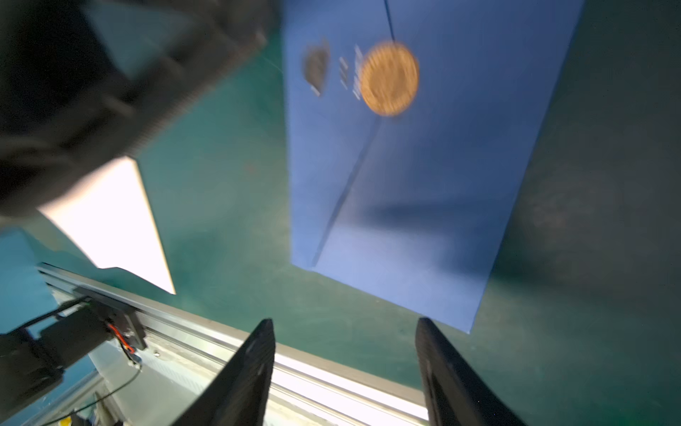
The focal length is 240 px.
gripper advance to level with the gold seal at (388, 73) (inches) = 2.1
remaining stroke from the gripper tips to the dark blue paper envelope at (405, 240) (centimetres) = 4.1
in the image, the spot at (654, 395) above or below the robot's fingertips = below
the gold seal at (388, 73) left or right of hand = right
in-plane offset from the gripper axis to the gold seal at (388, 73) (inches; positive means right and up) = 0.8, 3.4
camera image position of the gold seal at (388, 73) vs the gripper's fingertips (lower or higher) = higher
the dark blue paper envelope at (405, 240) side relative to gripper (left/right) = right
